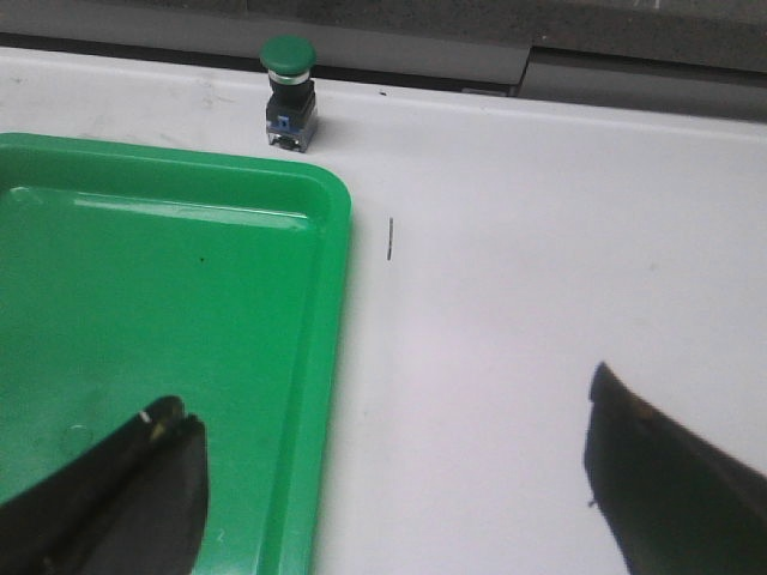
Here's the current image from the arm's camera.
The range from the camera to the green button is 0.42 m.
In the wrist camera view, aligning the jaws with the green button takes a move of 0.07 m to the left and 0.04 m up.
